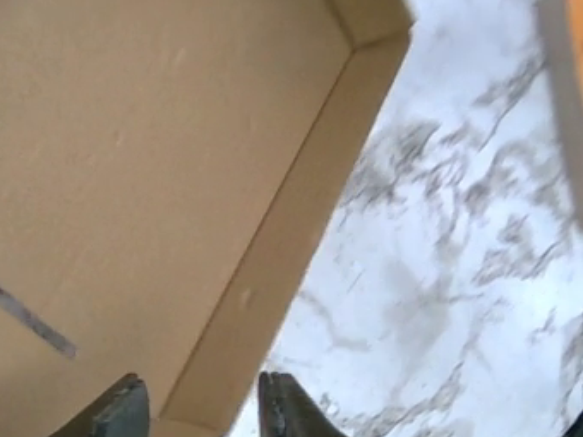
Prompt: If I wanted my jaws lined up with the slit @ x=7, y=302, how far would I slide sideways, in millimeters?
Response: 57 mm to the left

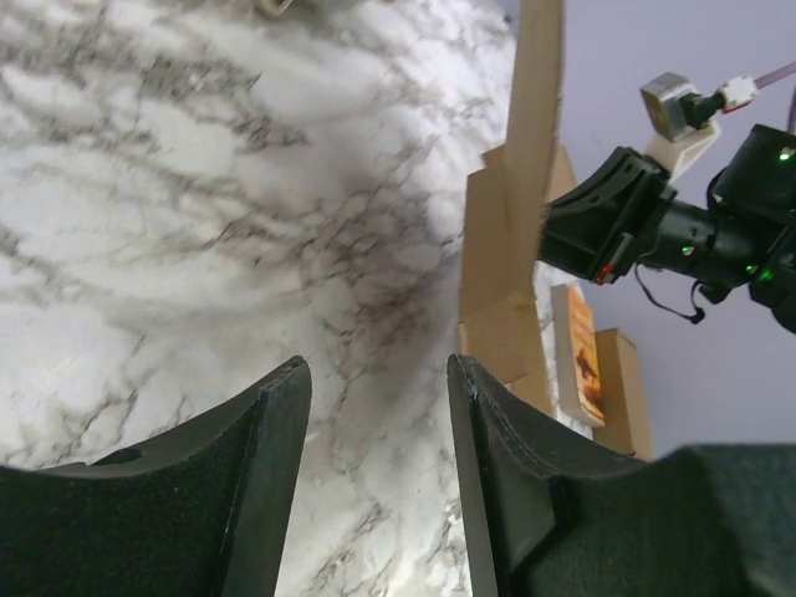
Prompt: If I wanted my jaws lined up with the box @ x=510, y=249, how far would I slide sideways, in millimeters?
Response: 60 mm to the right

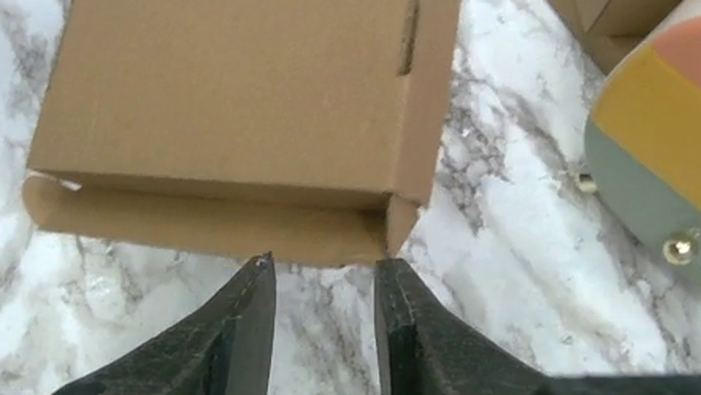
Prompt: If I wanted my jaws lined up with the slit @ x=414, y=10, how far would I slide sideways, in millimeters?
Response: 30 mm to the right

